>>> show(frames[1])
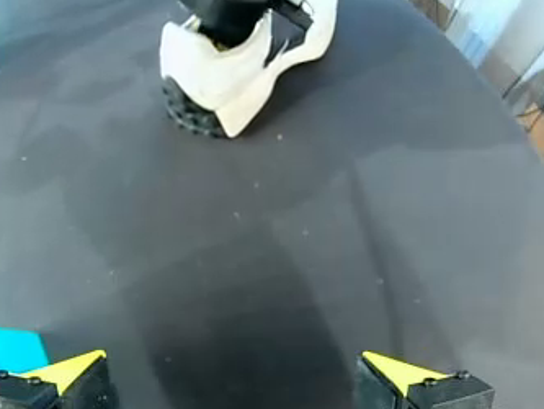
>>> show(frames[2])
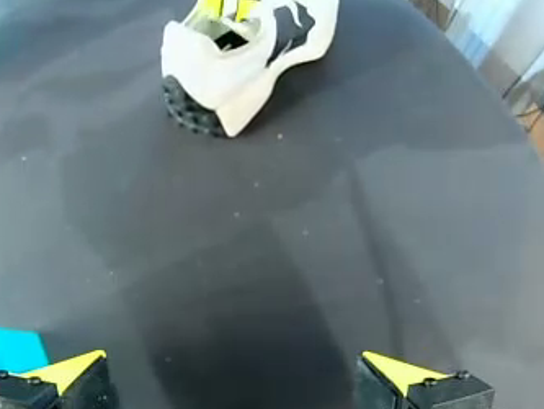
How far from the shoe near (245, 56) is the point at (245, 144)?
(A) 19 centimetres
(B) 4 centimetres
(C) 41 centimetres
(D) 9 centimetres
D
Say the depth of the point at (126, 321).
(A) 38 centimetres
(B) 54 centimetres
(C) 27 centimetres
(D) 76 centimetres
C
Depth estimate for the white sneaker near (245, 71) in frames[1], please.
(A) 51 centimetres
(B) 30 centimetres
B
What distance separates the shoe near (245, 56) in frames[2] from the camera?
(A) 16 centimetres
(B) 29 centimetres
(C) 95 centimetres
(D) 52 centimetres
B
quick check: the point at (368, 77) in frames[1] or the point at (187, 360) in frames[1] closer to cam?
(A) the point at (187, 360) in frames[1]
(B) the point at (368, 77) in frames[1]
A
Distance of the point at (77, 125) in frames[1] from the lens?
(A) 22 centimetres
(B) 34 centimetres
B
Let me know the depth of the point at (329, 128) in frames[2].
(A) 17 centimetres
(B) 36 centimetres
B
